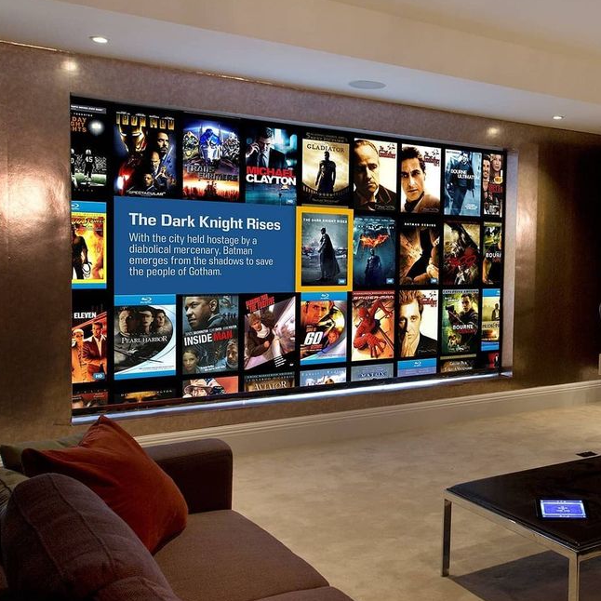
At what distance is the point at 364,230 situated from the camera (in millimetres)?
5185

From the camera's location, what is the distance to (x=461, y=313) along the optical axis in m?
5.73

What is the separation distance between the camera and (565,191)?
6.11 metres

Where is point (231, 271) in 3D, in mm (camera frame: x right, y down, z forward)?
(-470, -199, 4643)

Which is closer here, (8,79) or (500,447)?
(8,79)

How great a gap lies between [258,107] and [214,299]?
132 cm

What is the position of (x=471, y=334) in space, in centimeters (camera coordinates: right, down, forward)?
(145, 29, 581)

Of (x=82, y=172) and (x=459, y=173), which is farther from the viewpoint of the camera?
(x=459, y=173)

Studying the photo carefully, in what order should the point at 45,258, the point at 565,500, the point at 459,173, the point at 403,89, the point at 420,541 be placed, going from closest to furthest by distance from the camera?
the point at 565,500 → the point at 420,541 → the point at 45,258 → the point at 403,89 → the point at 459,173

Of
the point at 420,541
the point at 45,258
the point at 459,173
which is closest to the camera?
the point at 420,541

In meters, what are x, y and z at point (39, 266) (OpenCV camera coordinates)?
(-1.50, -0.19, 3.93)

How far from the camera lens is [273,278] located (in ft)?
15.8

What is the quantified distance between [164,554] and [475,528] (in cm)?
195

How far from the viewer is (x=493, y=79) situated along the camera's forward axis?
4.53m

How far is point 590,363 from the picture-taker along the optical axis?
6.38 m

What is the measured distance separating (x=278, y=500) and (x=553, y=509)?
1.63m

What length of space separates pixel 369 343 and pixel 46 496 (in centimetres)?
415

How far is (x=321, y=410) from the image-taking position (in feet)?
16.4

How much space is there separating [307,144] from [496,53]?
1414 millimetres

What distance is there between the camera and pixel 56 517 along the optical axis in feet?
3.87

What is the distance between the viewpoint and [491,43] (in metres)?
4.54

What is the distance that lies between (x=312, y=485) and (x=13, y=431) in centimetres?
174

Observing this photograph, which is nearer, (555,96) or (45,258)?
(45,258)
